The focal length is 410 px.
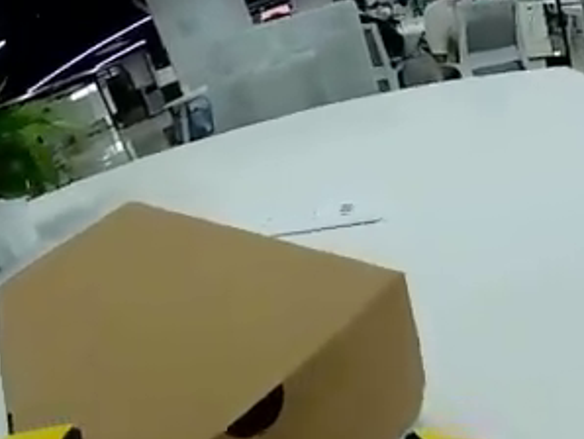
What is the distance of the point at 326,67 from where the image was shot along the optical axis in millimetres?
956

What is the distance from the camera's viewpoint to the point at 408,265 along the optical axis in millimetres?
311

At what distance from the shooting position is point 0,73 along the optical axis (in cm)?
423.9

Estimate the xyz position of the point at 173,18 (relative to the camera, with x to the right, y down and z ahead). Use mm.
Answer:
(-1433, -2636, 4717)

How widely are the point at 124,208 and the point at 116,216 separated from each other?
1.9cm

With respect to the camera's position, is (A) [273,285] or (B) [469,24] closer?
(A) [273,285]

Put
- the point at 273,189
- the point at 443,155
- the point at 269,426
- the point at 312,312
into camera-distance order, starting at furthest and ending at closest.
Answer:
the point at 273,189 > the point at 443,155 > the point at 312,312 > the point at 269,426

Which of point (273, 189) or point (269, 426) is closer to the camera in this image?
point (269, 426)

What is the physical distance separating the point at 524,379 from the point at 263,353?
0.153m

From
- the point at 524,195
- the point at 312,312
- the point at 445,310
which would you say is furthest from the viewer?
the point at 524,195

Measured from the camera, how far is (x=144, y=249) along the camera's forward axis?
0.260 metres

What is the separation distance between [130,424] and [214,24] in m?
5.459

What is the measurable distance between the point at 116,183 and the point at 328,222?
2.259 ft

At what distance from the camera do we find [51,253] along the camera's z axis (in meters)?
0.320

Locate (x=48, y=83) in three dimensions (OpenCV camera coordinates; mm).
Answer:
(-3218, -1938, 4653)

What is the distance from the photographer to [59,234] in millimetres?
708

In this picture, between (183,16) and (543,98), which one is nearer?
(543,98)

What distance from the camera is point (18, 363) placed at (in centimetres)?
17.2

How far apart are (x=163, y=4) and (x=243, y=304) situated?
5534mm

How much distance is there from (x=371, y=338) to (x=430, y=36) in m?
2.496

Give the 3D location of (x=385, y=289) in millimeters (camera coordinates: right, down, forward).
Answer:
(34, 25, 145)

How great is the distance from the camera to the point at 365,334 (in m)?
0.139

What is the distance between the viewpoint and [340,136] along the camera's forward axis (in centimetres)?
67.1
